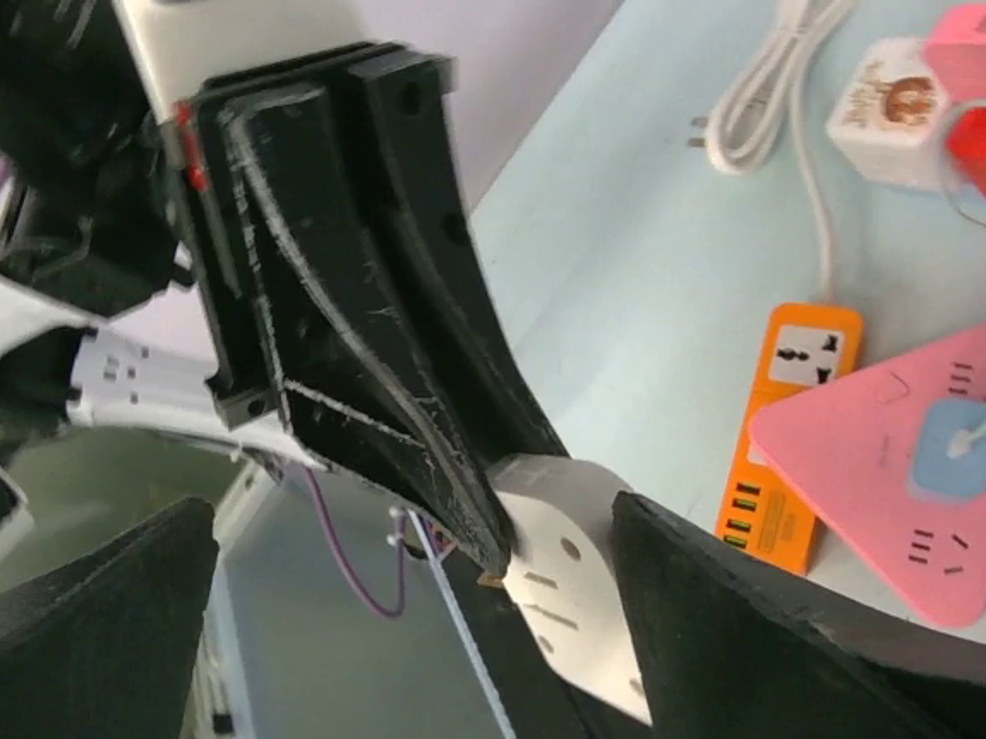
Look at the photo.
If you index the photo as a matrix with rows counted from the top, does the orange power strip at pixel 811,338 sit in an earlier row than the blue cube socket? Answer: yes
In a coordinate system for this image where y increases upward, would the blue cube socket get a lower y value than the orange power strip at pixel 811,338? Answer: yes
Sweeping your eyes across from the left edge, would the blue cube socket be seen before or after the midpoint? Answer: after
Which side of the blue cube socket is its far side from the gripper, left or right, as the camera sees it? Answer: right
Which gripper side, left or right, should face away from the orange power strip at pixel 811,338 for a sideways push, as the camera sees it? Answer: left
